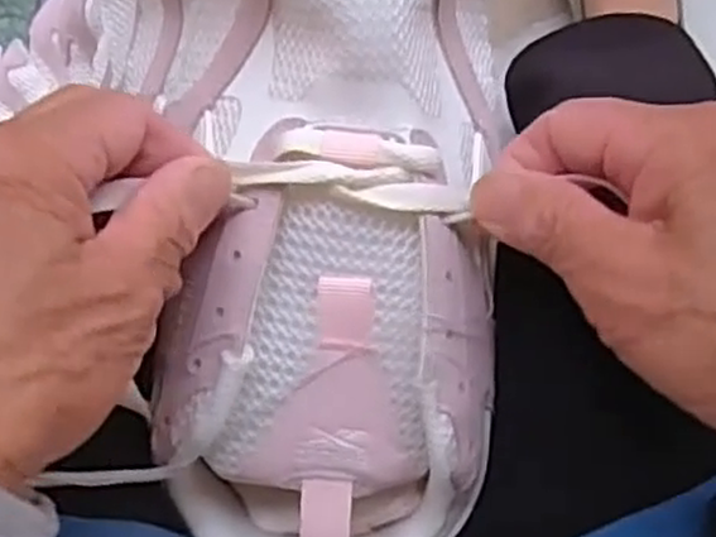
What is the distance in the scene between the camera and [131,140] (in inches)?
9.23

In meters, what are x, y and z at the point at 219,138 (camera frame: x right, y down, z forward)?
(-0.043, -0.041, 0.282)

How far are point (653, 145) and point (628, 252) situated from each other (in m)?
0.027

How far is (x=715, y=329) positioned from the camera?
0.683 feet

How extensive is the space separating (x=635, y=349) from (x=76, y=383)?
12.9 centimetres

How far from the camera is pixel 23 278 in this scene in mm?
199

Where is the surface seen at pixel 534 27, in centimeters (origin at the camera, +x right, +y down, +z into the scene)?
(14.1, -19.5, 73.4)

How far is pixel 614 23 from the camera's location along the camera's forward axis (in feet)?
2.064

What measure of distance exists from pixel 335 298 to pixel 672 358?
0.096 metres

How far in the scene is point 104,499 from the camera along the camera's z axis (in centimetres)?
28.9

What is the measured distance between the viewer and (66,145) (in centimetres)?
21.4

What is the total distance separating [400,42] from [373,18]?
0.037ft

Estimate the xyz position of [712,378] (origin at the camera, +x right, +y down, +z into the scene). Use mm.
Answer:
(79, 24, 211)

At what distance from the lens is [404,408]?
280mm

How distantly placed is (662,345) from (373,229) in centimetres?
8.8

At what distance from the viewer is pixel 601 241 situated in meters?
0.232

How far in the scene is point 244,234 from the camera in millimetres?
266

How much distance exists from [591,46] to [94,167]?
475 mm
